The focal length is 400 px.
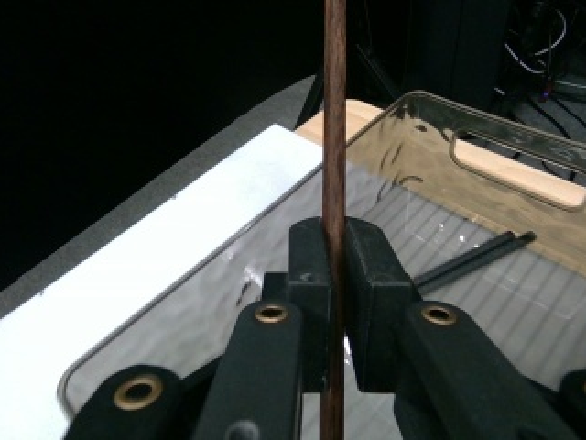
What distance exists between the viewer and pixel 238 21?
127.3 centimetres

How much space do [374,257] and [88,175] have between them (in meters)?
1.222

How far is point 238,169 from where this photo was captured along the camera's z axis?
1.181ft

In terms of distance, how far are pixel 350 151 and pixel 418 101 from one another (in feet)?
0.210

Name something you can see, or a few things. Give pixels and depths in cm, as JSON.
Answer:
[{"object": "brown chopstick", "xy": [336, 110], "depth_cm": 10.9}]

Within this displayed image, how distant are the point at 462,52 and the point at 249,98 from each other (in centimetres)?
71.2

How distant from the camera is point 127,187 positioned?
124.6cm

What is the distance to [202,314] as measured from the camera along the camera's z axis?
0.218 meters

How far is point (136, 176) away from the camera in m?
1.255

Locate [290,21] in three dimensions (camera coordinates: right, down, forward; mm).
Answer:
(-10, -717, 1431)

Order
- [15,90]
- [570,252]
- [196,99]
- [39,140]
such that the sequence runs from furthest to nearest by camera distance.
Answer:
[196,99] → [39,140] → [15,90] → [570,252]

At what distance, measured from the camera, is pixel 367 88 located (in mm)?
1428

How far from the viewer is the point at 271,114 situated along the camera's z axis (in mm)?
1455

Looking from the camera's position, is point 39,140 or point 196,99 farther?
point 196,99

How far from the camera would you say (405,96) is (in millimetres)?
264

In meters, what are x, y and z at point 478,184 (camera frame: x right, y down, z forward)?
(0.127, -0.025, 0.273)

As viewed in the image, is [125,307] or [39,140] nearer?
[125,307]

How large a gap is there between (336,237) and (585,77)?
167.0cm
